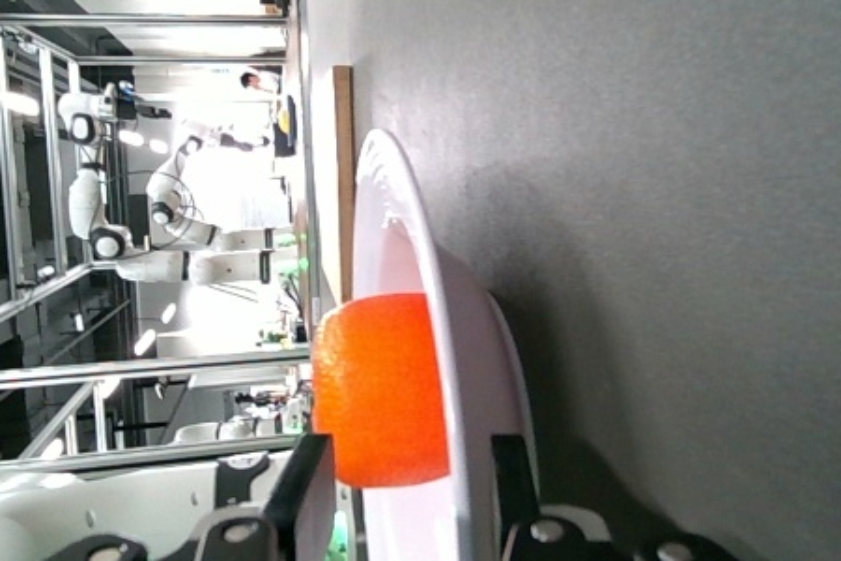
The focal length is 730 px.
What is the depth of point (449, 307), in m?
0.175
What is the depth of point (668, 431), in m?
0.134
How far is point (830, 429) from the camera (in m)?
0.094
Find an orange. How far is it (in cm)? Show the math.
Pixel: (380, 401)
Opposite edges: (364, 297), (387, 485)
Apparent span = sqrt((387 - 364)**2 + (485 - 297)**2) = 189 px
Real span ~ 5.4 cm
Depth = focal length * real span / apparent span = 730 * 5.4 / 189 = 20.9 cm
